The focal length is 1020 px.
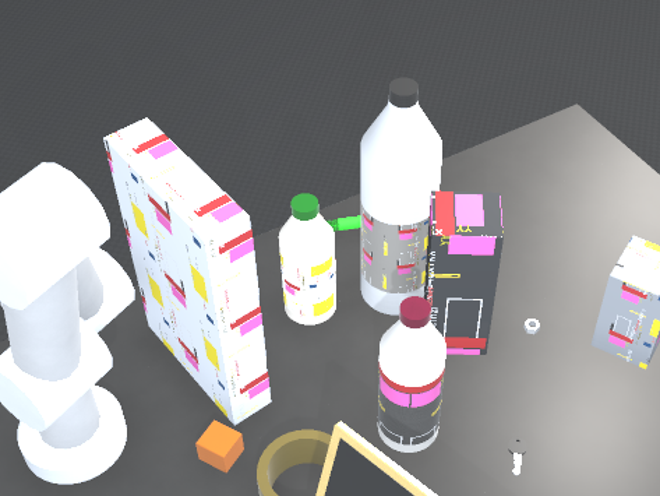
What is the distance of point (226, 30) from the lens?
106.64 inches

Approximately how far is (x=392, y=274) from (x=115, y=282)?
0.312 metres

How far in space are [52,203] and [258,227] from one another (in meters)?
1.393

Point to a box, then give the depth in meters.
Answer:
(463,267), 1.078 meters

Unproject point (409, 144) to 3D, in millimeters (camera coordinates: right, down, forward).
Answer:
(82, -107, 1053)

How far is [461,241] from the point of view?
1049mm

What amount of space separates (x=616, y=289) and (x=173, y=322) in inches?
19.20

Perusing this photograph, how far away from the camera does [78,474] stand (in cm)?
107.1

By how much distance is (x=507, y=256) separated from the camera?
1.293m

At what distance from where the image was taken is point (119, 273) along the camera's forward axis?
3.605 ft

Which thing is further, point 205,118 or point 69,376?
point 205,118

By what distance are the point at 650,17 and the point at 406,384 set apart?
6.658 feet

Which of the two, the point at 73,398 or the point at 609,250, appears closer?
the point at 73,398

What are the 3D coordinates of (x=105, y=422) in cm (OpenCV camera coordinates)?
(-23.8, 18.5, 109.6)

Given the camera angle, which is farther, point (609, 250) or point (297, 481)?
point (609, 250)

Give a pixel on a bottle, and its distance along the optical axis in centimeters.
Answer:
(396, 199), 109.0 centimeters

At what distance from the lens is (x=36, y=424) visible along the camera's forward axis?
3.299ft

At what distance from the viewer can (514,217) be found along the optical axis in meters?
1.341

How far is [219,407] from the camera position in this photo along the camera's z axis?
1.142 meters
